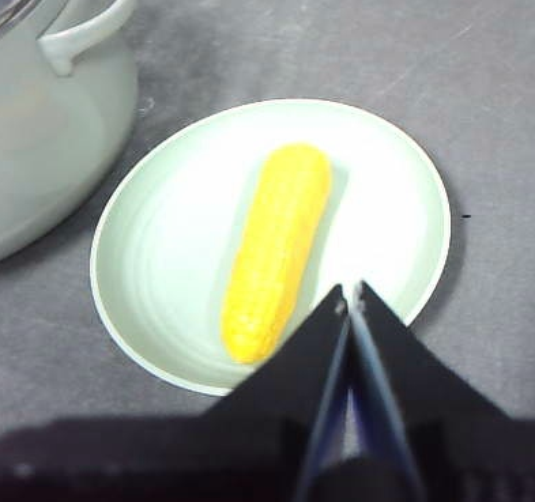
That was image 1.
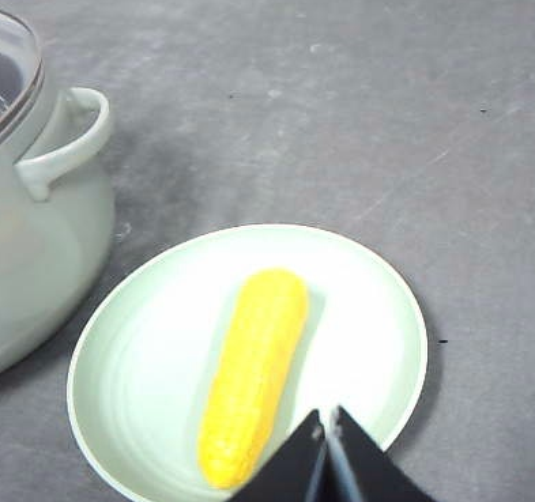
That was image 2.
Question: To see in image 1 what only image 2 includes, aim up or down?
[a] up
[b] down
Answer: [a] up

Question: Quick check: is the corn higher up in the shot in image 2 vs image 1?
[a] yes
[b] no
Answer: [b] no

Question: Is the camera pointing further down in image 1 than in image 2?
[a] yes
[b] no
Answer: [a] yes

